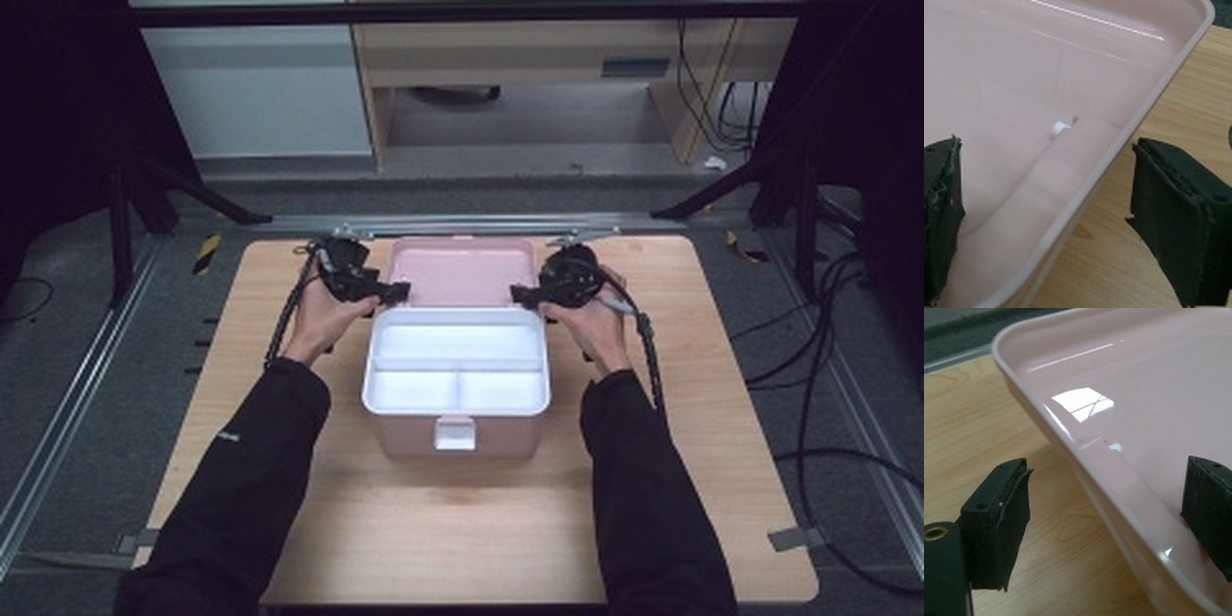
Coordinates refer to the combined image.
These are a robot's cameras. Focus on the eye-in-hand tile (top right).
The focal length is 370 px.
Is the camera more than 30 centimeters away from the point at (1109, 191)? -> No.
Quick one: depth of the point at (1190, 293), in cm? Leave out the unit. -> 7.6
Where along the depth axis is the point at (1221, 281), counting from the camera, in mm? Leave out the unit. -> 75
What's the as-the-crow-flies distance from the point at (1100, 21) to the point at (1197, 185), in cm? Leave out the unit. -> 14.1
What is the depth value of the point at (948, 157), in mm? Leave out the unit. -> 84
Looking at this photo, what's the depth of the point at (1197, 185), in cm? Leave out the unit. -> 7.9
